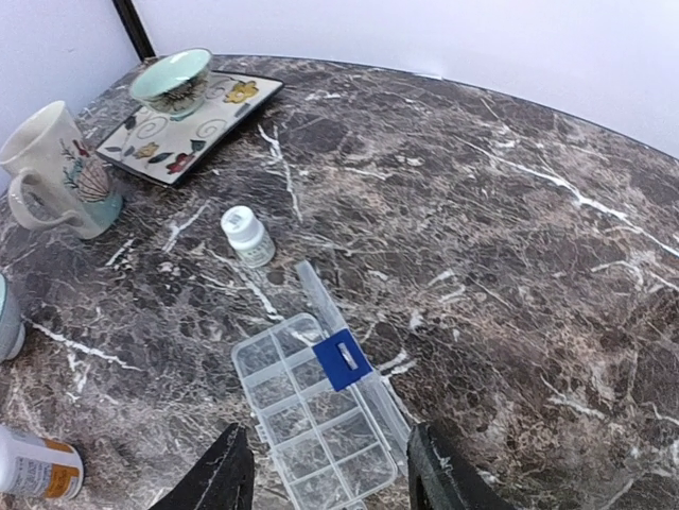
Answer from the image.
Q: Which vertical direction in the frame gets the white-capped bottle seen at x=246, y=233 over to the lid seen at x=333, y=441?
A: Down.
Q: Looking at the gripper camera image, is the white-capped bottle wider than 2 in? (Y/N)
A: N.
